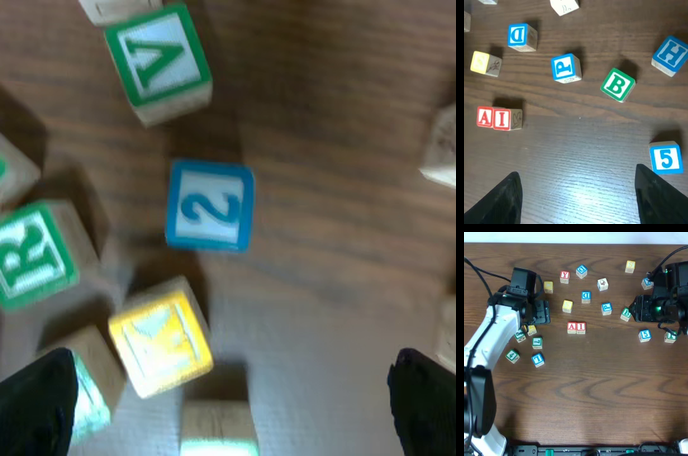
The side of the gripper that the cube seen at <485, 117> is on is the left.
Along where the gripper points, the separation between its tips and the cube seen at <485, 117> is 8 inches.
